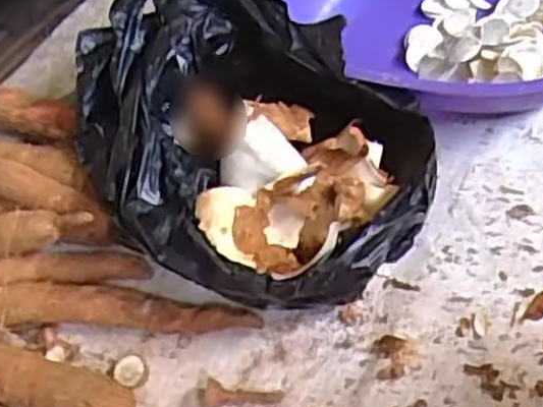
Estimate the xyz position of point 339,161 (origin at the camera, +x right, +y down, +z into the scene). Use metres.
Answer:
(0.051, -0.031, 0.592)

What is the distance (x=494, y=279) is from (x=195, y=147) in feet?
0.957

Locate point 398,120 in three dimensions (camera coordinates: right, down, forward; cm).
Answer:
(9.7, -6.3, 59.8)

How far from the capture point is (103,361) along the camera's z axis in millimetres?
585

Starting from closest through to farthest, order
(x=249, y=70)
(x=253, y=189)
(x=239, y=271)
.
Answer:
(x=239, y=271), (x=253, y=189), (x=249, y=70)

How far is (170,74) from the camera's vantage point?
59.4 cm

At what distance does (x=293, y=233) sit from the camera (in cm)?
58.2

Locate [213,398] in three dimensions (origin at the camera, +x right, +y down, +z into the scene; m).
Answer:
(-0.035, 0.124, 0.536)

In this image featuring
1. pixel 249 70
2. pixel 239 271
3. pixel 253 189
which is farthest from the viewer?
pixel 249 70

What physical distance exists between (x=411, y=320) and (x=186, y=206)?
0.581 ft

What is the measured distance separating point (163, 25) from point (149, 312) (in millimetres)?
210

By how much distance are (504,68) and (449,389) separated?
0.793ft

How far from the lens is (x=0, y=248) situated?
0.620 metres

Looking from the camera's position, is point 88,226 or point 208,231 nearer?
point 208,231

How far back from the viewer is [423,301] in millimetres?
541

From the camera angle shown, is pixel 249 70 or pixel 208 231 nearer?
pixel 208 231

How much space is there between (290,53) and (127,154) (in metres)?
0.147

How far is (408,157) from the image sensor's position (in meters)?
0.576

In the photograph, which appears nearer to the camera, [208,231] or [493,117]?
[208,231]

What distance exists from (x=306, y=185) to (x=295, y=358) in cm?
12.0

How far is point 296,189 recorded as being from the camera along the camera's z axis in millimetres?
579

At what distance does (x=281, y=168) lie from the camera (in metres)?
0.585

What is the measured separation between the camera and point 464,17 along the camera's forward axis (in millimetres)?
676
